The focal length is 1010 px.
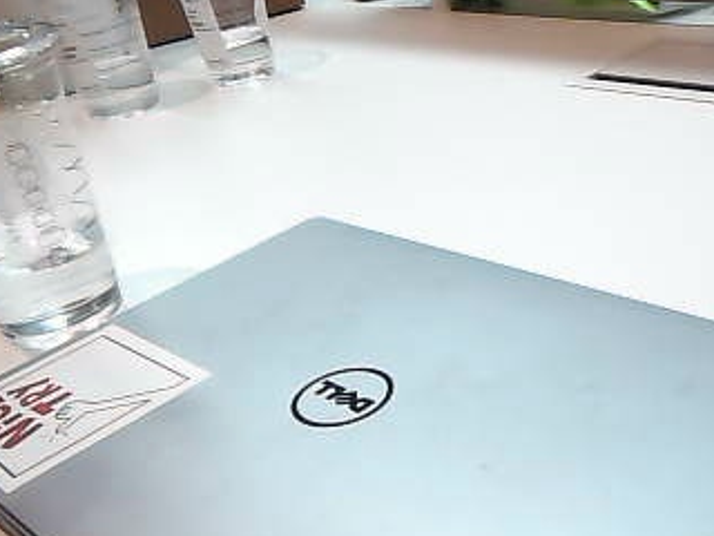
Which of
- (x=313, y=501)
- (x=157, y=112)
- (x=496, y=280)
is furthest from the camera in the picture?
(x=157, y=112)

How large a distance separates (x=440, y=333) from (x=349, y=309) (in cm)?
5.4

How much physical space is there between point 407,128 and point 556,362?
0.385m

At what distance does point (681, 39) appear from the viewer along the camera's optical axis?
78.6 centimetres

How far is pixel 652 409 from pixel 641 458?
0.027 m

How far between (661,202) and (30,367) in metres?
0.327

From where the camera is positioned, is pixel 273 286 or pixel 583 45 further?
pixel 583 45

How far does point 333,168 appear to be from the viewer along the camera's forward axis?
695 mm

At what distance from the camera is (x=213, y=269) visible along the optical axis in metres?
0.532

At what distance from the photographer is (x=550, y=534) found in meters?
0.295

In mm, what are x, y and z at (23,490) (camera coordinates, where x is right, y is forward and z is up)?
(-123, 384, -82)

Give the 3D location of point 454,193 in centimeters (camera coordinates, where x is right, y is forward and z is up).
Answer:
(5.8, 60.8, 4.5)

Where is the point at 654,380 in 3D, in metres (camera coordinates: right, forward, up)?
(0.106, 0.354, -0.040)

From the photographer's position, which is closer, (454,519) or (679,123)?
(454,519)

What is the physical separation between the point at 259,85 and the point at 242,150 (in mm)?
175

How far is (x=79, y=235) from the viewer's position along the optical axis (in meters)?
0.499

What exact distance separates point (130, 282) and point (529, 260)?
0.233 meters

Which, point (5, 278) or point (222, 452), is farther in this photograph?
point (5, 278)

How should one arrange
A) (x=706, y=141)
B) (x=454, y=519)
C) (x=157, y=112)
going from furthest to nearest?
(x=157, y=112)
(x=706, y=141)
(x=454, y=519)

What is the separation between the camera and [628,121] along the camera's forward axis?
65.5cm

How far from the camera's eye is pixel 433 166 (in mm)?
659

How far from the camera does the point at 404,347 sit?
0.413 metres

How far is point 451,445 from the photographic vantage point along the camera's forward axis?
34.5 cm
